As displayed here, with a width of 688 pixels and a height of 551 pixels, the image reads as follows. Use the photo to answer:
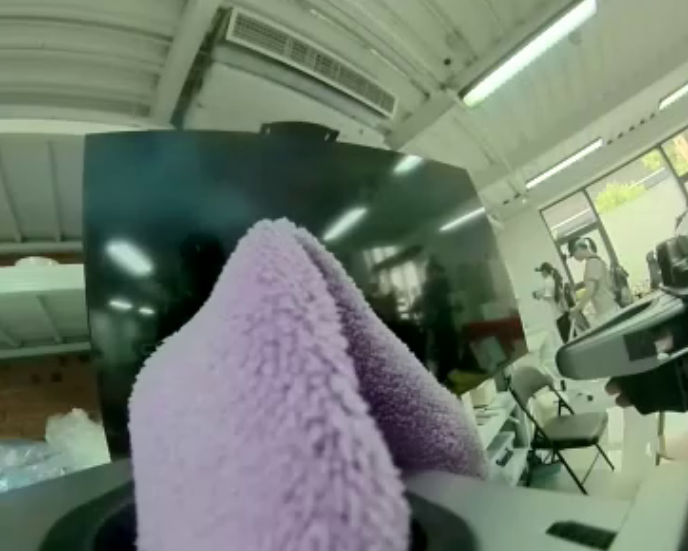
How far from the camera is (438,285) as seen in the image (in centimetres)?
80.8

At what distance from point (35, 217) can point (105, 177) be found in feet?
2.18

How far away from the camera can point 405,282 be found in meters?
0.73

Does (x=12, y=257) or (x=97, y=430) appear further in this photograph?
(x=12, y=257)

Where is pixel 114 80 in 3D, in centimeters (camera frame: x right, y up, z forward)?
(-121.6, 120.9, 117.5)

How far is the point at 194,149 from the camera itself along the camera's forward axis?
1.713 feet

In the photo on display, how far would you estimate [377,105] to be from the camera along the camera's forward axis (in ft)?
6.46

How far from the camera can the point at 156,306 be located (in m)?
0.39

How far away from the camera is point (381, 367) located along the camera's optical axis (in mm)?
95

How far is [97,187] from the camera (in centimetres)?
38.4

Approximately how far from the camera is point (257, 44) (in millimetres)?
1203

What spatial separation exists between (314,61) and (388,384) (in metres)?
1.88

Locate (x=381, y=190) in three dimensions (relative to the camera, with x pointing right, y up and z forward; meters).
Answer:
(0.104, 0.228, 0.800)

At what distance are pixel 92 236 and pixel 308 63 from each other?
5.227ft

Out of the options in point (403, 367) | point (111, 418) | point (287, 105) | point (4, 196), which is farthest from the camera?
point (287, 105)

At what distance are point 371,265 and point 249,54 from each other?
1338 mm

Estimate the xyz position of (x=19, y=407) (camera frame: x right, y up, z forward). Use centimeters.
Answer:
(-105.8, -43.3, 50.1)

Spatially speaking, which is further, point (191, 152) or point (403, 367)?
point (191, 152)

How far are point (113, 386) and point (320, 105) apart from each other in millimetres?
1907

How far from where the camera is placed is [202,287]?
44.3cm

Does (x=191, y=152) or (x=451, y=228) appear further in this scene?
(x=451, y=228)

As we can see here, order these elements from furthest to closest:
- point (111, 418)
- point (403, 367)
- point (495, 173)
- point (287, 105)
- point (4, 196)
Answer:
point (495, 173) → point (287, 105) → point (4, 196) → point (111, 418) → point (403, 367)

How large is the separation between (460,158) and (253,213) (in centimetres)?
394.5
